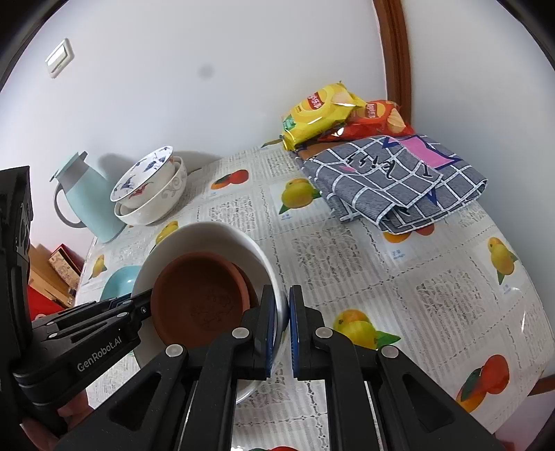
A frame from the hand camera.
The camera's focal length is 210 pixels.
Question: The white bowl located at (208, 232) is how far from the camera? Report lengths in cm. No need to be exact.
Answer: About 14 centimetres

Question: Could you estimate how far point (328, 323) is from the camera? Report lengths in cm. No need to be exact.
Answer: About 21 centimetres

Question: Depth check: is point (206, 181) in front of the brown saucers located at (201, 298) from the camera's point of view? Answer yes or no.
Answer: No

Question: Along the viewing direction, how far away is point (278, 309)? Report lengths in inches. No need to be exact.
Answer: About 4 inches

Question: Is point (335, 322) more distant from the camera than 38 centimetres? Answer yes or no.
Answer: No

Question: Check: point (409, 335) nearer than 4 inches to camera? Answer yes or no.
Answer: No

